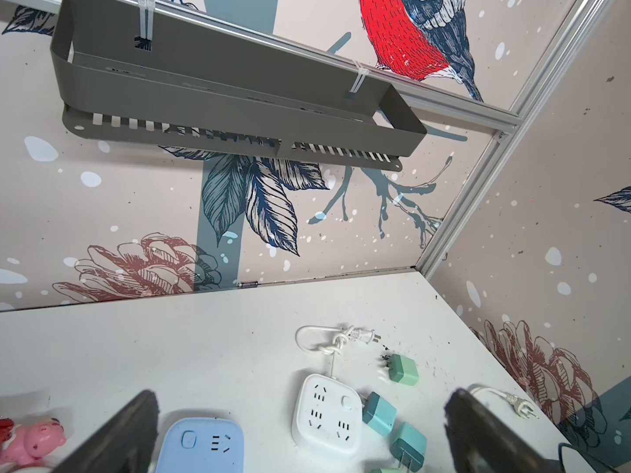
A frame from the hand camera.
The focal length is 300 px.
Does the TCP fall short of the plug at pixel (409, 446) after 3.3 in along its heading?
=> yep
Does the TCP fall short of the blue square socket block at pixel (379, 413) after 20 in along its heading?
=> nope
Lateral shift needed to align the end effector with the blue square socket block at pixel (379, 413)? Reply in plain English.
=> Around 5.0 in to the right.
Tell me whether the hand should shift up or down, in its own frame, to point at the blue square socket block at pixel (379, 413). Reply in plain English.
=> In the gripper's frame, the vertical direction toward the blue square socket block at pixel (379, 413) is down.
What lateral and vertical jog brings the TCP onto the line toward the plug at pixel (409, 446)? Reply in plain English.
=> 6.4 in to the right and 14.5 in down in the tool frame.
